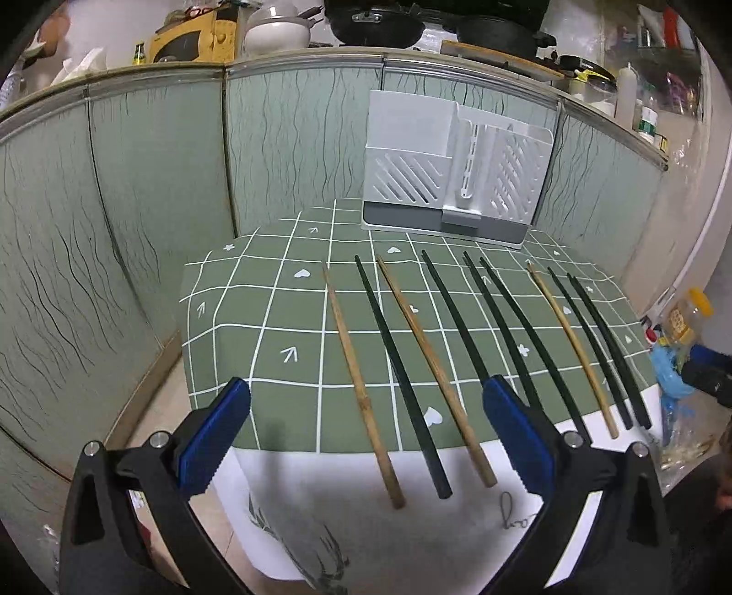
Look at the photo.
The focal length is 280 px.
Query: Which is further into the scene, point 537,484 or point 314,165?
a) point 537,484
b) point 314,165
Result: b)
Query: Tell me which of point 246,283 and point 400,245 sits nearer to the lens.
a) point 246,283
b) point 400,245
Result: a)
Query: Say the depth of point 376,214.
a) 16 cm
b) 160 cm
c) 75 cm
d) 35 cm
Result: d)
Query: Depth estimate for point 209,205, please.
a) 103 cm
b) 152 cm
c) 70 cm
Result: c)
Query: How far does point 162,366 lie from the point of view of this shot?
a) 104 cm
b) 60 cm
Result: b)
